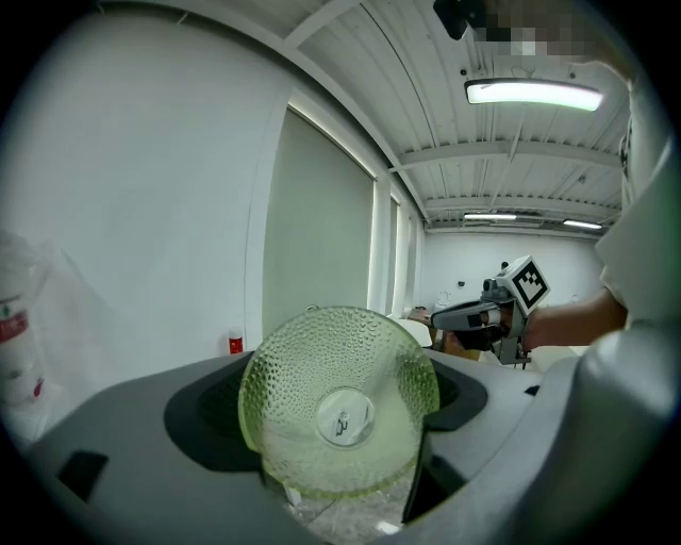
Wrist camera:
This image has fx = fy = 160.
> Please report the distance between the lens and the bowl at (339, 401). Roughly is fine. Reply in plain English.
Approximately 0.1 m.
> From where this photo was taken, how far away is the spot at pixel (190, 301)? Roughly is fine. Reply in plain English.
That's 0.5 m.
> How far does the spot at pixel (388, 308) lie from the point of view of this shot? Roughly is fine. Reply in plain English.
I'd say 2.5 m.
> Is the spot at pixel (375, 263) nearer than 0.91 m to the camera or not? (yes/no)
No
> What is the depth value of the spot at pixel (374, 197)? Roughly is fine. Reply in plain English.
Close to 2.0 m.
